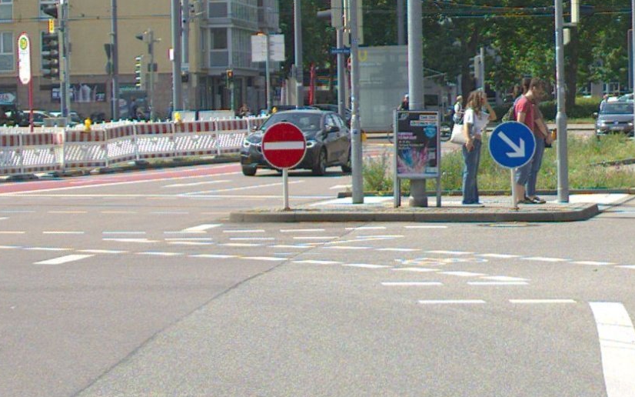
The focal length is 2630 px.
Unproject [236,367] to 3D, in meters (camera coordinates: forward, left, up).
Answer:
(15.41, 0.47, -0.98)

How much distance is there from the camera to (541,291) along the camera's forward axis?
21.1m

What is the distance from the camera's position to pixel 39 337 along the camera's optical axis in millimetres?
17232

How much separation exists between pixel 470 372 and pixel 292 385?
4.21 ft

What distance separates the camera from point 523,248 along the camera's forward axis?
2691cm

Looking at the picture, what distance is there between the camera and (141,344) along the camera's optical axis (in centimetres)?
1677

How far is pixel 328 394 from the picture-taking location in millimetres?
14158

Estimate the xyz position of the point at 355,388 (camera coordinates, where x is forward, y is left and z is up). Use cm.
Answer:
(1433, -21, -102)

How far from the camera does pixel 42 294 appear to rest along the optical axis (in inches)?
826

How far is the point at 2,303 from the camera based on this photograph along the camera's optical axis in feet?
65.3

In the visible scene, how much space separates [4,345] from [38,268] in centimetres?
724

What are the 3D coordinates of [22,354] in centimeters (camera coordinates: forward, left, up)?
(1614, 178, -94)

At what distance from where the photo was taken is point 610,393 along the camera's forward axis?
46.3 feet

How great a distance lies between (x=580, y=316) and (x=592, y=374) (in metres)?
3.71

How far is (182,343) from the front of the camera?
16820 mm
